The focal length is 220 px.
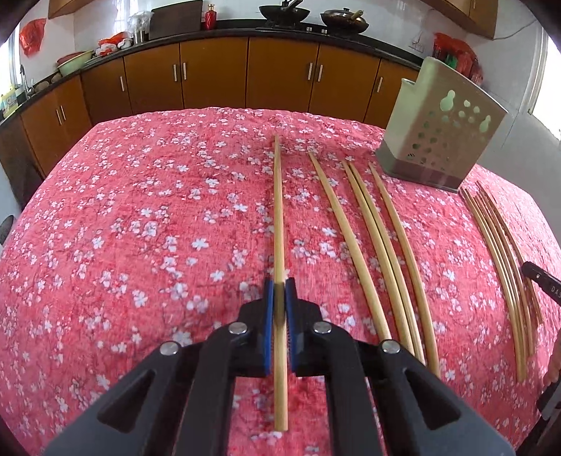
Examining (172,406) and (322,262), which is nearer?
(172,406)

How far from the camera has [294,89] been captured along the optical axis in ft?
3.650

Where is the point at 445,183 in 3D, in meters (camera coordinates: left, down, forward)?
(-0.215, -0.059, 0.226)

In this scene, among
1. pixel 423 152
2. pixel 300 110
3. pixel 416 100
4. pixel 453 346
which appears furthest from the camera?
pixel 300 110

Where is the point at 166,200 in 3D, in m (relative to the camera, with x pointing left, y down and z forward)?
(0.095, -0.023, 0.167)

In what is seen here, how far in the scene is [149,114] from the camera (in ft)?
0.914

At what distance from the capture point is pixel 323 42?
0.876 metres

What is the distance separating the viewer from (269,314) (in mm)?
88

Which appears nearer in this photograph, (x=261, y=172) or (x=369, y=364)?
(x=369, y=364)

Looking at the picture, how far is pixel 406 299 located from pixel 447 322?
0.156ft

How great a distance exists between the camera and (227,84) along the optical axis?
1.051 metres

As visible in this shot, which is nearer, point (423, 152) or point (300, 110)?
point (423, 152)

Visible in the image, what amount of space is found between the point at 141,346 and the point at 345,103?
146.2cm

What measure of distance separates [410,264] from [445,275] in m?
0.045

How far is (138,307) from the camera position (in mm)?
110

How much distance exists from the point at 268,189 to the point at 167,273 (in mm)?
106

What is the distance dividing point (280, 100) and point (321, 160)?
1.164 m

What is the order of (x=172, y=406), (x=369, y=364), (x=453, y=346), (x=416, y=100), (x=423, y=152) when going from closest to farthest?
(x=172, y=406) → (x=369, y=364) → (x=453, y=346) → (x=416, y=100) → (x=423, y=152)

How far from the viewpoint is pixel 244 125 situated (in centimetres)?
25.9

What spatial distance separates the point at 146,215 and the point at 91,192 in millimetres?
92

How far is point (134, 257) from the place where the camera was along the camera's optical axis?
13.1cm

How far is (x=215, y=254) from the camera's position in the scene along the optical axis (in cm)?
14.1

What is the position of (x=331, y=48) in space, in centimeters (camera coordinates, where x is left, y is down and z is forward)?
(-28.1, -99.2, 90.3)
